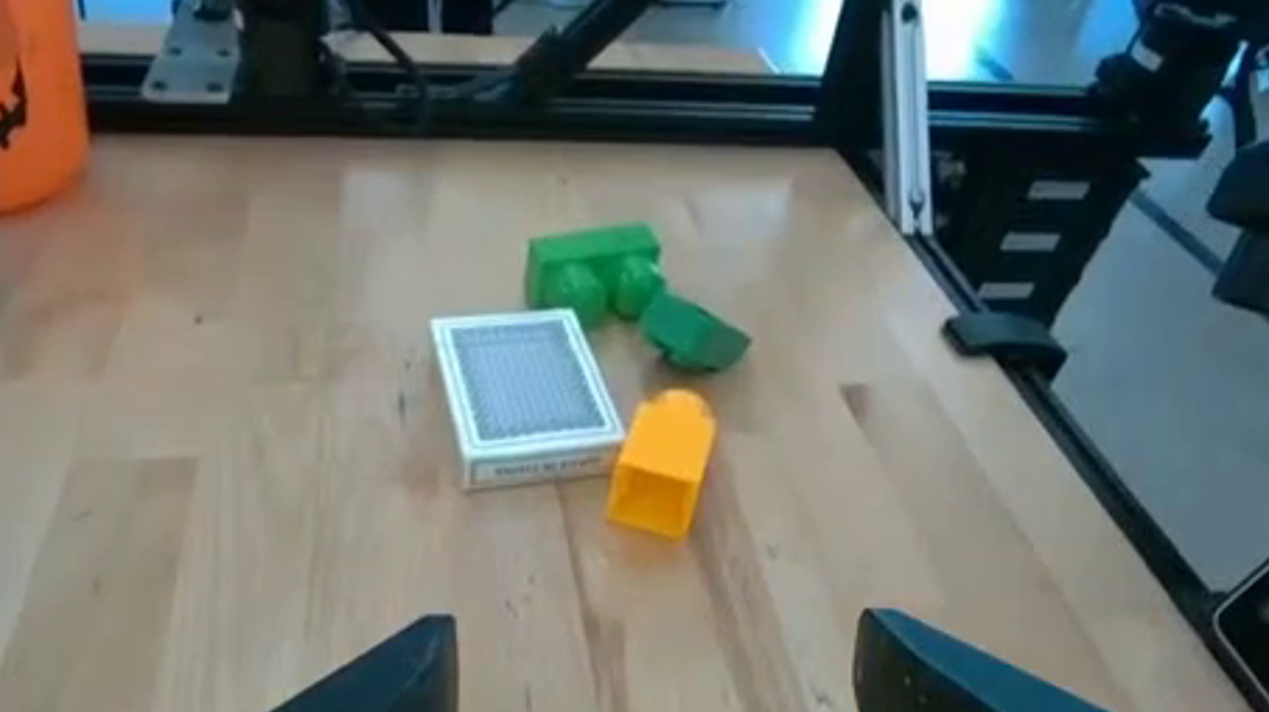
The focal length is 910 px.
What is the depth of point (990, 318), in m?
0.466
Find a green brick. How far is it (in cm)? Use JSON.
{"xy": [704, 346], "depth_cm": 41.1}
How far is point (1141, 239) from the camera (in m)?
2.275
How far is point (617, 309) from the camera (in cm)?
44.2
